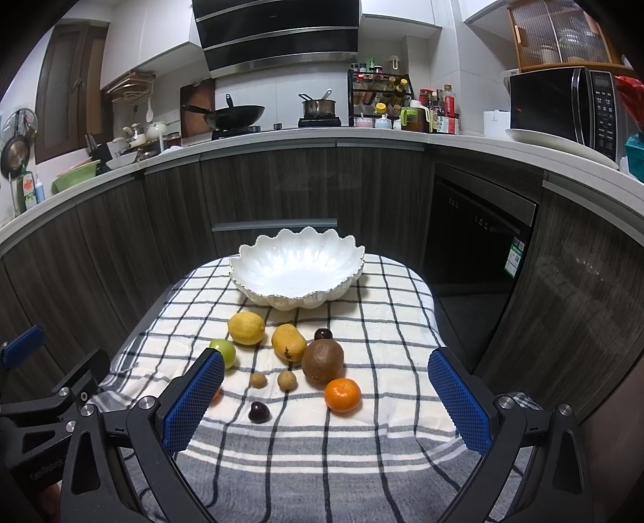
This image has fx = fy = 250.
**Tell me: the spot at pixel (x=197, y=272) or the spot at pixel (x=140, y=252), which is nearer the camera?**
The spot at pixel (x=197, y=272), I think.

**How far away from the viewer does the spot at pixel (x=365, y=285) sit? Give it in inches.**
Around 20.7in.

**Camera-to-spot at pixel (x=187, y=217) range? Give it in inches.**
The camera is 40.7in from the spot at pixel (x=187, y=217).

